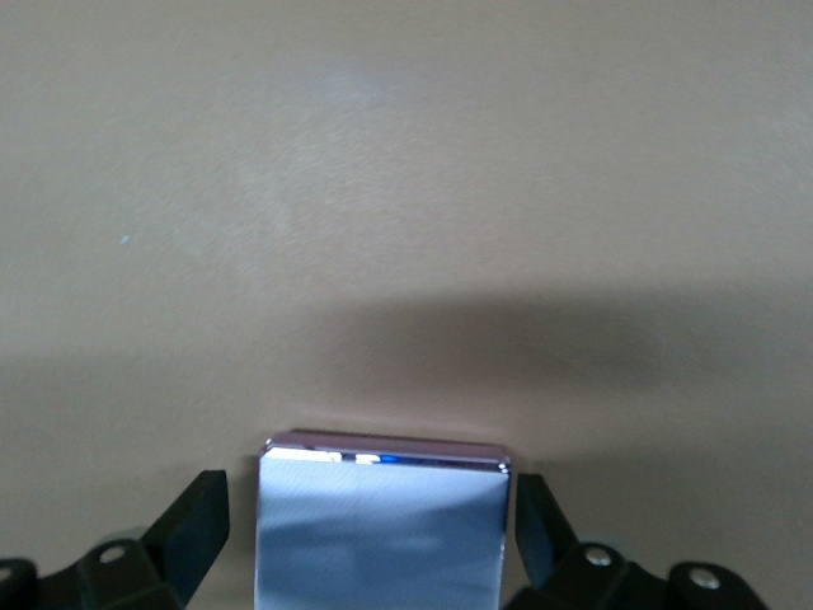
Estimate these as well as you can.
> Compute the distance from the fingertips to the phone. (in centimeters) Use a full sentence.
The phone is located 2.0 cm from the end effector's fingertips.
